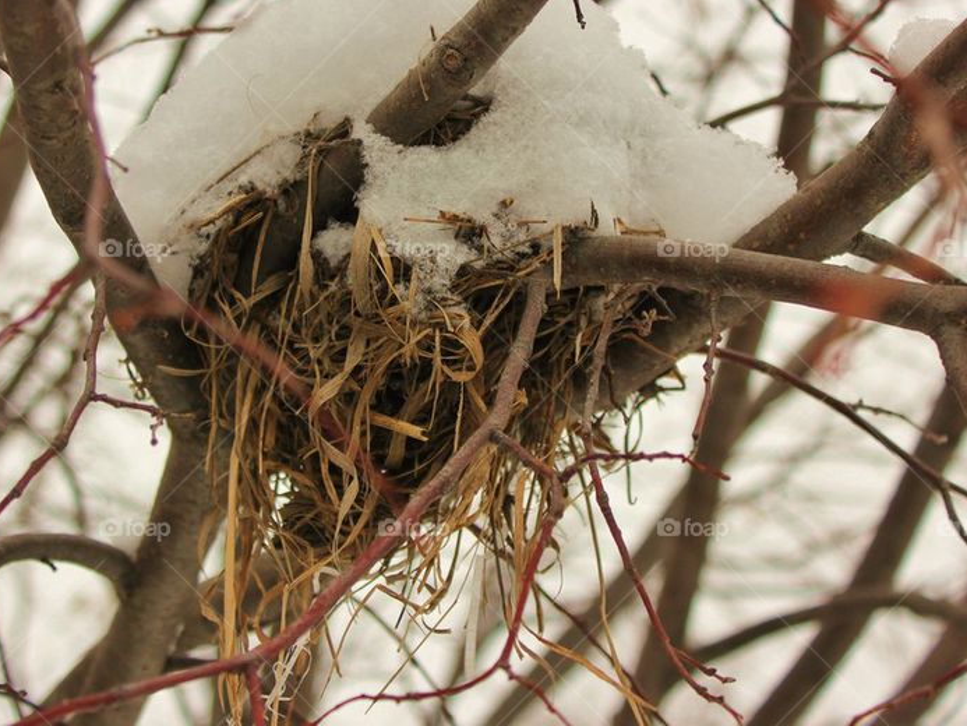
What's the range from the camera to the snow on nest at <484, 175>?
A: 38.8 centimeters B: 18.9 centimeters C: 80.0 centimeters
A
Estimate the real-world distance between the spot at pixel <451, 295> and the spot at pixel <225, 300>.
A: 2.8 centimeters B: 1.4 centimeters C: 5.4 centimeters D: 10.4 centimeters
C
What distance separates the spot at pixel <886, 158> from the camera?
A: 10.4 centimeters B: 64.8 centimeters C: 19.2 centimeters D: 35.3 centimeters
D
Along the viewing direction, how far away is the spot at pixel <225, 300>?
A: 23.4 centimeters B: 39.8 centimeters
B
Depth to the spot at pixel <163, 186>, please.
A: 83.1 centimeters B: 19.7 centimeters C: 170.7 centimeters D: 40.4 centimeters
D
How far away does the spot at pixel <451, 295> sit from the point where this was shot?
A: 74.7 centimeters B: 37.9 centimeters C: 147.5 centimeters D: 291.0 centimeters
B
